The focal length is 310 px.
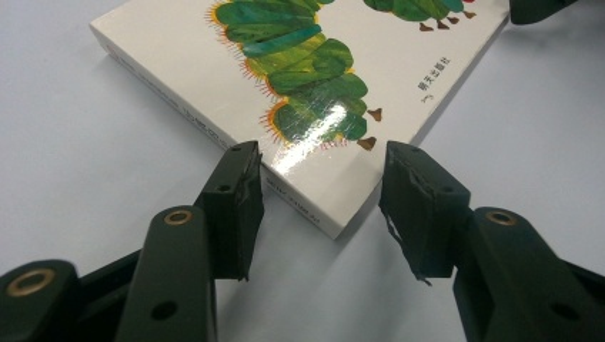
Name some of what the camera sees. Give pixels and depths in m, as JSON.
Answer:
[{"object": "book", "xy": [300, 79], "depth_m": 0.117}]

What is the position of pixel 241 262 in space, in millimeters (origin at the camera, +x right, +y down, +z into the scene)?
(-15, 22, 75)

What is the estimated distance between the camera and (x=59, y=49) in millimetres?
136

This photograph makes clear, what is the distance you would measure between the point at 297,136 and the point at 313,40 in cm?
4.9

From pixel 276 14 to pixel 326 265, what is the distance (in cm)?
10.6

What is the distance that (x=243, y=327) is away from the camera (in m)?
0.097

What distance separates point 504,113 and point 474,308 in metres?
0.115

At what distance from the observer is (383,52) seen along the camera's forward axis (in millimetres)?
131

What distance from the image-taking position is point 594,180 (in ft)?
0.437

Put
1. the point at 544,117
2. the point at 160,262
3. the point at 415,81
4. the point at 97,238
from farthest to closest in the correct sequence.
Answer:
the point at 544,117 → the point at 415,81 → the point at 97,238 → the point at 160,262

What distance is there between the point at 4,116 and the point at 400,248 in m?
0.159

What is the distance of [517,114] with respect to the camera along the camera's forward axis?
5.70 inches

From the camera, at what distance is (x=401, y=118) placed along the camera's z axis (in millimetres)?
114

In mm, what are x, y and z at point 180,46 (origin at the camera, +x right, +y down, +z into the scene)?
(-47, -48, 118)

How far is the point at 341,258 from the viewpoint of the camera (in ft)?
0.357

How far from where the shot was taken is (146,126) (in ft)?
0.406

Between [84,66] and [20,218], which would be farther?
[84,66]

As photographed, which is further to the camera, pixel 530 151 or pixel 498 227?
pixel 530 151
